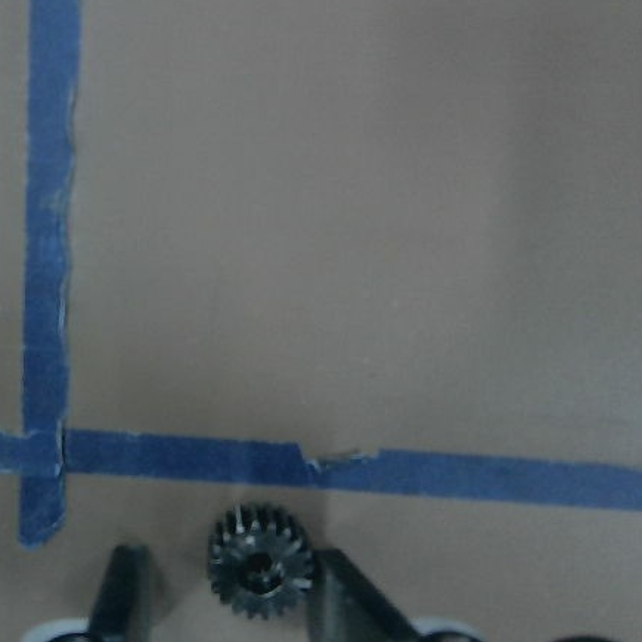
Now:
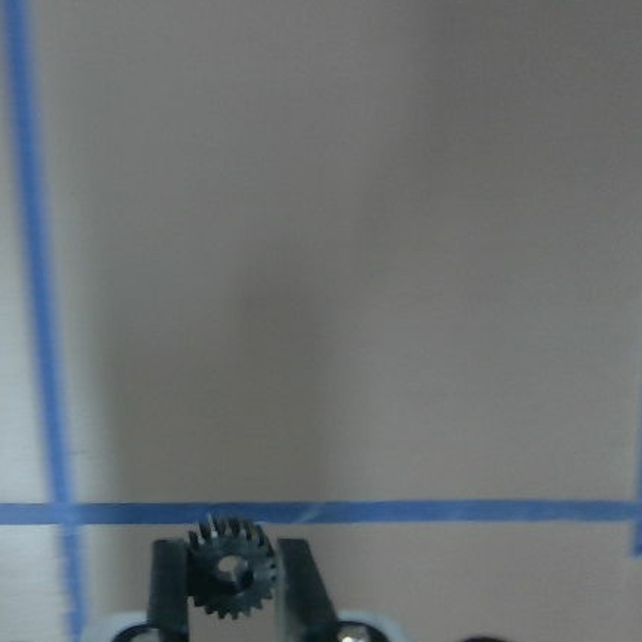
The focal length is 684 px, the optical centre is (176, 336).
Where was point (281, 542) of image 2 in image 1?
on the gripper
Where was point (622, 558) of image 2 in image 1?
[14, 547]
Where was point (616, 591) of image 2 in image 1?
[10, 609]
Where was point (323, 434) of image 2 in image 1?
out of view
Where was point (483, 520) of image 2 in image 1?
out of view
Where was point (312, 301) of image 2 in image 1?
out of view
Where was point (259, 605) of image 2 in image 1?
on the gripper
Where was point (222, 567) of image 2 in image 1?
on the gripper
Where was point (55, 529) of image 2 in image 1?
out of view
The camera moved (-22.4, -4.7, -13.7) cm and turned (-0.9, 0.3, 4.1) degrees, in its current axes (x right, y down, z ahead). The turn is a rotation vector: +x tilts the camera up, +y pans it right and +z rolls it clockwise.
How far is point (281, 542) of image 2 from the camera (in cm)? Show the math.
In image 1: it moves with the camera, so can't triangulate
Estimated depth ~ 15.7 cm
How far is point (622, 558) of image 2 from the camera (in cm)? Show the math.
In image 1: (14, 547)
Lens distortion: small
Without the rotation = (14, 547) rotated by (0.9, -0.3, -4.1) degrees = (26, 547)
Parallax in x = 26 - 622 = -596 px
Pixels from centre = 26 - 176 = -150 px
Depth = (focal length * move right - pixels from centre * move ahead) / parallax = (684 * (-22.4) - (-150) * (-13.7)) / (-596) = (-15321.6 - 2055) / (-596) = -17376.6 / (-596) = 29.2 cm
